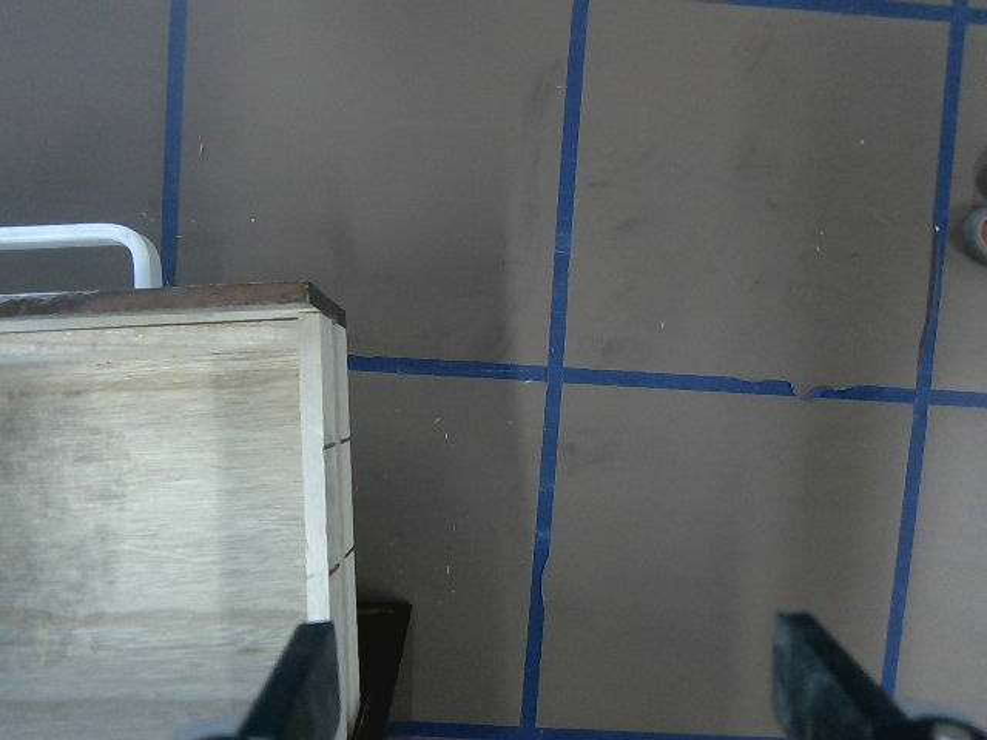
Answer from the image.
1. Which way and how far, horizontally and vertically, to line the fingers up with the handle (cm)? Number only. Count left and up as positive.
[19.9, 10.1]
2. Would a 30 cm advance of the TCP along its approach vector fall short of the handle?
no
